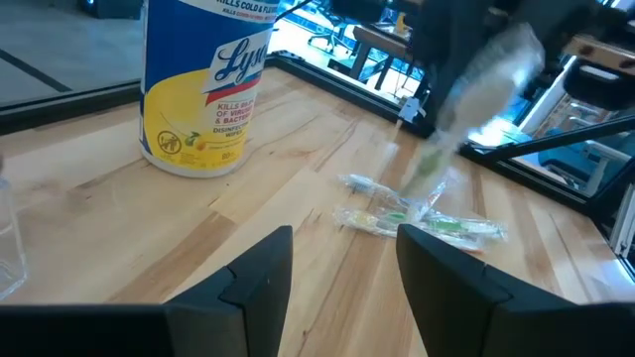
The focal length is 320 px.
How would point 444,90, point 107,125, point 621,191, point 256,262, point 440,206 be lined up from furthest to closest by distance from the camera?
1. point 621,191
2. point 440,206
3. point 107,125
4. point 444,90
5. point 256,262

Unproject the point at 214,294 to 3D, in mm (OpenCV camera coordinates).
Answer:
(-20, 21, 61)

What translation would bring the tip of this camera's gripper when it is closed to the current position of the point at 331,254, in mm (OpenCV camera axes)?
(2, 51, 201)

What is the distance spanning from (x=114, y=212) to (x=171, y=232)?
0.049 metres

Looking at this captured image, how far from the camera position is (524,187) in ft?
2.082

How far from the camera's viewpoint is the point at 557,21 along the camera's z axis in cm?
14.6

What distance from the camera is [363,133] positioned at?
1.907 feet

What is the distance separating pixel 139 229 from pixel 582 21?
314mm

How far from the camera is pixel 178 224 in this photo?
27.7cm

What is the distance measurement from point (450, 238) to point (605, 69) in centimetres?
26.2

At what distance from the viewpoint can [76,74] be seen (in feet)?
6.997

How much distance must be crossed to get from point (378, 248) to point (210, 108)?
0.711 feet

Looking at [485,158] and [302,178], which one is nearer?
[302,178]

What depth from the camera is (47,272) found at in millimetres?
210

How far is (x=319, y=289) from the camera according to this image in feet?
0.896

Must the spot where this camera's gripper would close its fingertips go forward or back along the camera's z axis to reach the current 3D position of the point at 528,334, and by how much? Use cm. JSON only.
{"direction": "back", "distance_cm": 5.9}

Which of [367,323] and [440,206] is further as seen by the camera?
[440,206]

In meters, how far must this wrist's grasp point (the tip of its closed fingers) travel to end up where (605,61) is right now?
0.168

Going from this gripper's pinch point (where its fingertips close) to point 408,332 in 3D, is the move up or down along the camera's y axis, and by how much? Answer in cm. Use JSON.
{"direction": "down", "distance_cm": 10.8}

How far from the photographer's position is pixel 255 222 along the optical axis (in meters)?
0.311

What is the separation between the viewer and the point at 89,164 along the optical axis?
29.9cm

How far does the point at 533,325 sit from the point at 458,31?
14.4cm

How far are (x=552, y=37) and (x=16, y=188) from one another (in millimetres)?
373

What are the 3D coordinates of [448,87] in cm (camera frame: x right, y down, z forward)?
(6.1, -4.4, 15.1)

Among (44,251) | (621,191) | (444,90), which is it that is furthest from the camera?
(621,191)

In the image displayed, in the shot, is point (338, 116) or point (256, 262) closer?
point (256, 262)

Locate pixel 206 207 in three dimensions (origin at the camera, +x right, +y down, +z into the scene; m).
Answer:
(-0.107, 0.025, 0.305)
